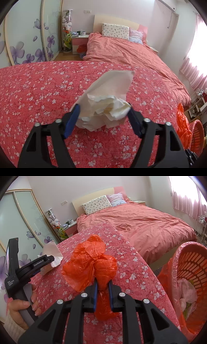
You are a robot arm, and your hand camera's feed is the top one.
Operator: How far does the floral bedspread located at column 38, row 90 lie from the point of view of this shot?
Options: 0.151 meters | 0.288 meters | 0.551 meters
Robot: 0.151 meters
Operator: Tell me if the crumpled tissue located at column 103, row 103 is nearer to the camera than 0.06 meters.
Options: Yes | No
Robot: No
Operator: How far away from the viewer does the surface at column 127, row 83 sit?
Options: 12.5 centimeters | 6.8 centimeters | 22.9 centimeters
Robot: 12.5 centimeters
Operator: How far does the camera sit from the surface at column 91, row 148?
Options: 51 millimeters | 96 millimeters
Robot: 96 millimeters
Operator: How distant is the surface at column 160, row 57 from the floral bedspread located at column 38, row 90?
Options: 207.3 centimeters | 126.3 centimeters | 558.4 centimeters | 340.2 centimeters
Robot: 340.2 centimeters
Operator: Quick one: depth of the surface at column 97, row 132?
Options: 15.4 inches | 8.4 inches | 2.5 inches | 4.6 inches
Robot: 4.6 inches
